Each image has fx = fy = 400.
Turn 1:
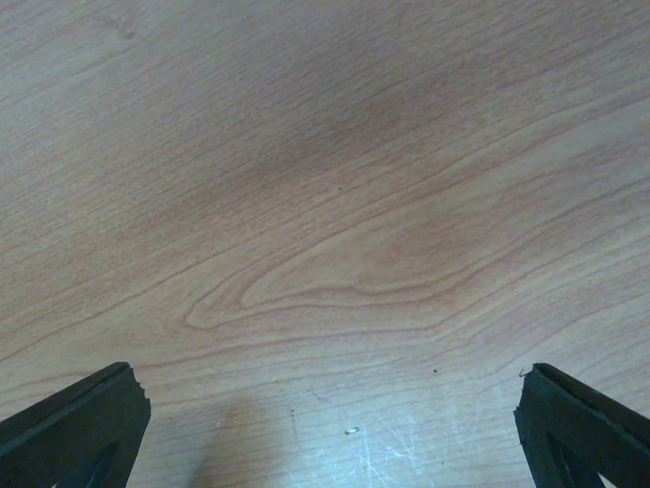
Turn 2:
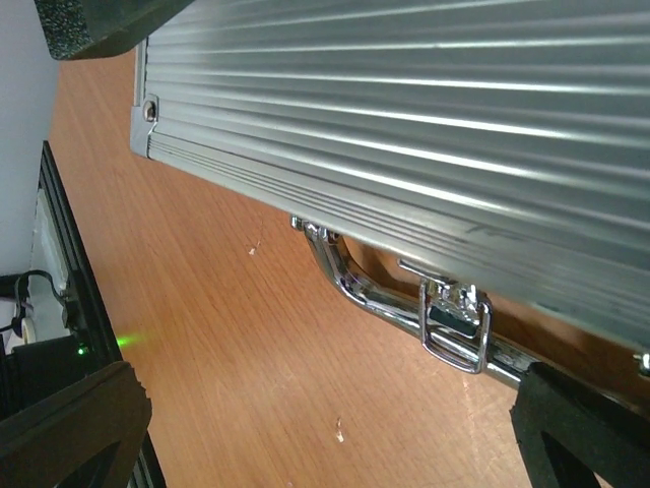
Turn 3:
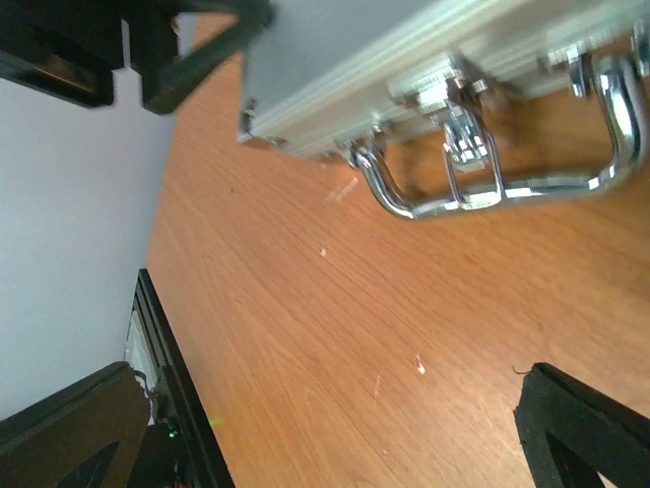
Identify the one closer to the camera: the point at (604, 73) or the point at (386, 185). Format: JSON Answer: {"estimate": "point at (604, 73)"}
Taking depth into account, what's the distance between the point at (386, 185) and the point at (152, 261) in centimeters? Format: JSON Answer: {"estimate_cm": 47.9}
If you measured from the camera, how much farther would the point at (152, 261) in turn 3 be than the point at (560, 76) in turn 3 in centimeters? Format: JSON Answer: {"estimate_cm": 44.1}
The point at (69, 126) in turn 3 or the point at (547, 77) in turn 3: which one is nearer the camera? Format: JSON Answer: {"estimate": "point at (547, 77) in turn 3"}
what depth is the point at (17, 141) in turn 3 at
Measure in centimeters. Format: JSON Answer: {"estimate_cm": 47.6}
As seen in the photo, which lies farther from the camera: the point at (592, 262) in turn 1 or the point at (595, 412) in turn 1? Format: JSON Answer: {"estimate": "point at (592, 262) in turn 1"}
